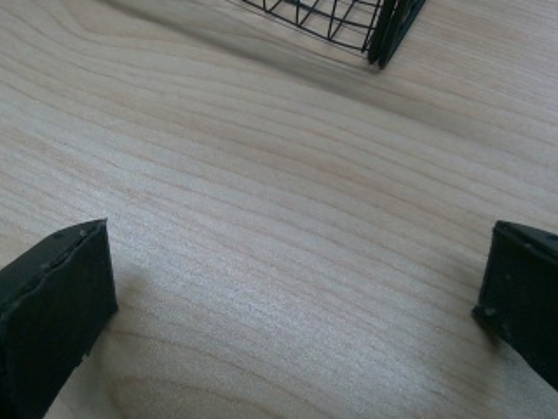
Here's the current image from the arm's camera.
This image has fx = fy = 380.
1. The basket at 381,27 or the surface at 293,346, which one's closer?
surface at 293,346
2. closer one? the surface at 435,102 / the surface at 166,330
surface at 166,330
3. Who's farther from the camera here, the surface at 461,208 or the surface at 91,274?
surface at 461,208
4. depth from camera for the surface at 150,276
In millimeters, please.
96
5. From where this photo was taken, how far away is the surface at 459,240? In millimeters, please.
104
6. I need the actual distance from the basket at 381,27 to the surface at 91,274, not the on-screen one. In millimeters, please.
111
